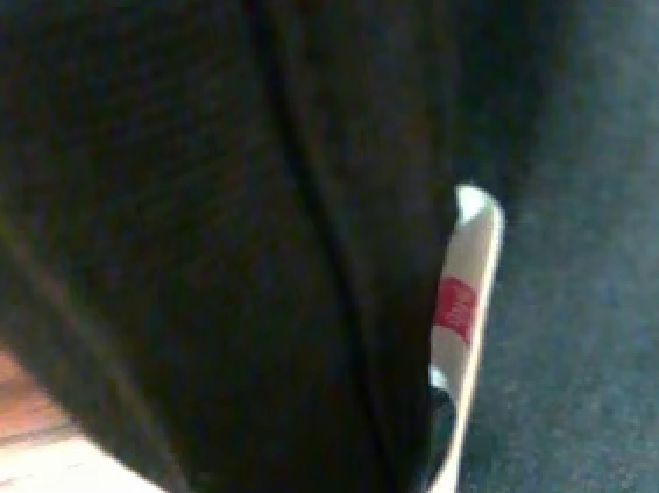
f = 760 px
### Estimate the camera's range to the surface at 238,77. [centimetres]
Approximately 8.9 cm.

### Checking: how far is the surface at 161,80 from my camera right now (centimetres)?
Roughly 8.7 cm from the viewpoint.

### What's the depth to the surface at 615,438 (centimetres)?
It's 11.7 cm away.

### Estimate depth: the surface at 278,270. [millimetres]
Its depth is about 96 mm.

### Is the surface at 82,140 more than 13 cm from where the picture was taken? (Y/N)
N

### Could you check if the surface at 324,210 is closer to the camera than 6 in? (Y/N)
Y

